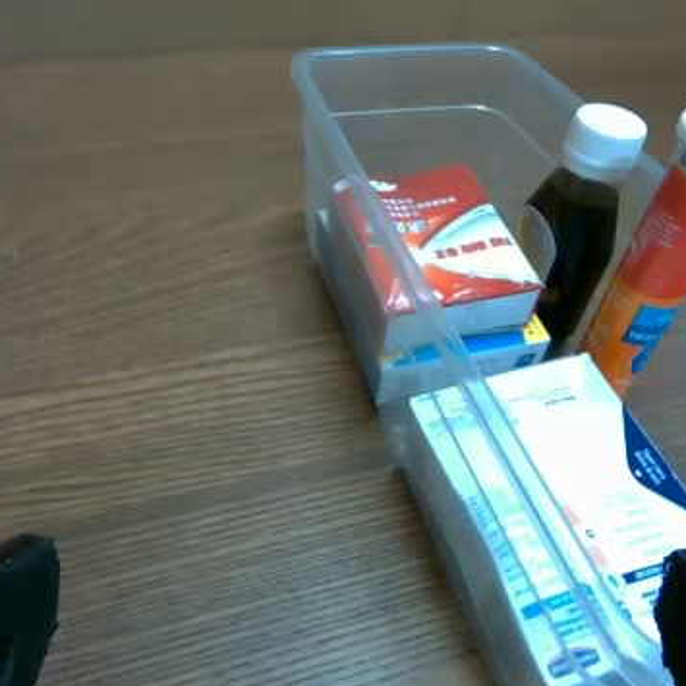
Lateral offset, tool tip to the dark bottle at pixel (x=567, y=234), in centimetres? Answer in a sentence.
Measured left/right from the fingertips, the dark bottle at pixel (x=567, y=234) sits 9.1 centimetres right.
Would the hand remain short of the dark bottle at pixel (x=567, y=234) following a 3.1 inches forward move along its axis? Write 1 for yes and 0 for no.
1
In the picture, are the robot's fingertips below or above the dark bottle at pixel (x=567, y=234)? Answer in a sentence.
In the picture, the robot's fingertips are below the dark bottle at pixel (x=567, y=234).
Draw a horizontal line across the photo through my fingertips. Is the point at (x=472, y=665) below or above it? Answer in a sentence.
In the photo, the point at (x=472, y=665) is below the fingertips.
